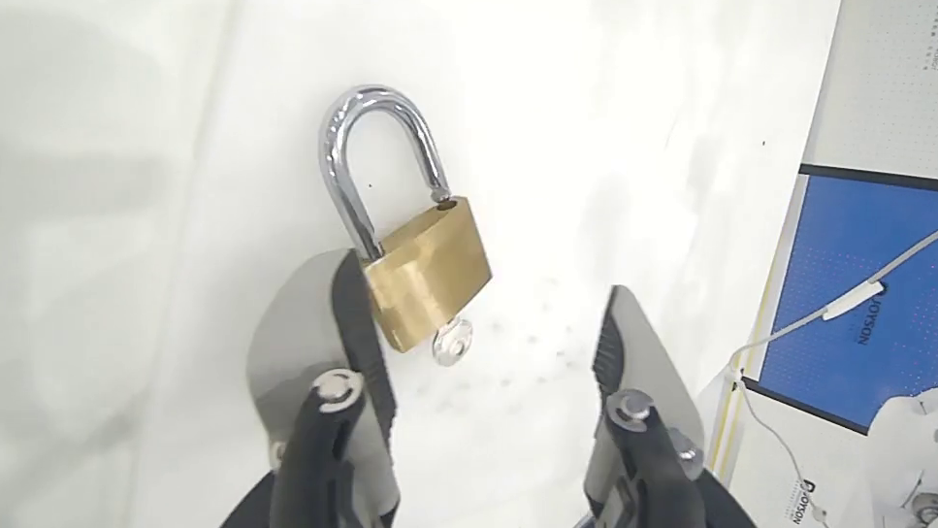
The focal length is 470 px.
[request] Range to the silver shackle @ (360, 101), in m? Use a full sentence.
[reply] The camera sees the silver shackle @ (360, 101) at a depth of 0.124 metres.
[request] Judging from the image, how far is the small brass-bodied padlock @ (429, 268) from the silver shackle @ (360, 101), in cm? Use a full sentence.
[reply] The distance of the small brass-bodied padlock @ (429, 268) from the silver shackle @ (360, 101) is about 5.0 centimetres.
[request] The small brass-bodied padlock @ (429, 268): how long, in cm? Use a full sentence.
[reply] The longest visible dimension of the small brass-bodied padlock @ (429, 268) is 7.3 centimetres.
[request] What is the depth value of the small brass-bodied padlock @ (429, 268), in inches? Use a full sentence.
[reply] In camera coordinates, the small brass-bodied padlock @ (429, 268) has a depth of 5.5 inches.
